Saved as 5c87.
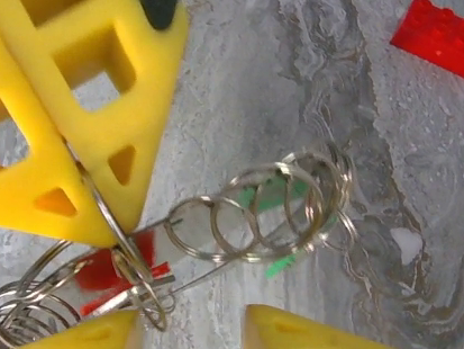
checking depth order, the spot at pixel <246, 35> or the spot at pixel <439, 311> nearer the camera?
The spot at pixel <439, 311>.
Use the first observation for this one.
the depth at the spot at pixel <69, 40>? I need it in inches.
2.3 inches.
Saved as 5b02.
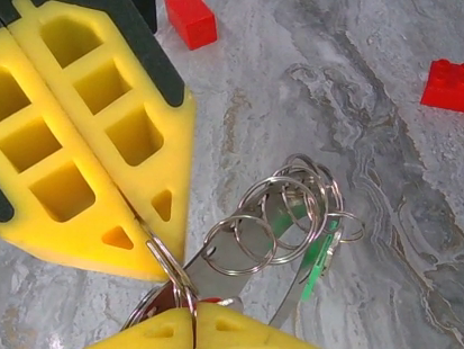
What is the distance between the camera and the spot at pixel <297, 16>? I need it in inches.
17.2 inches.
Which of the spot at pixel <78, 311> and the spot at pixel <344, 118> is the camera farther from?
The spot at pixel <344, 118>.
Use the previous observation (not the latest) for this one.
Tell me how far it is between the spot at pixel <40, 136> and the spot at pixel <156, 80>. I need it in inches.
0.8 inches.
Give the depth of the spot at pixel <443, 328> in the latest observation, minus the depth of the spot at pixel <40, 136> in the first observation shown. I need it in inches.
7.7 inches.
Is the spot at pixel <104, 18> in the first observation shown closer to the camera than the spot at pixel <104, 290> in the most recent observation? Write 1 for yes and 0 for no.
1
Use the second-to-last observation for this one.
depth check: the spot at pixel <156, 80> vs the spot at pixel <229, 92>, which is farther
The spot at pixel <229, 92>.
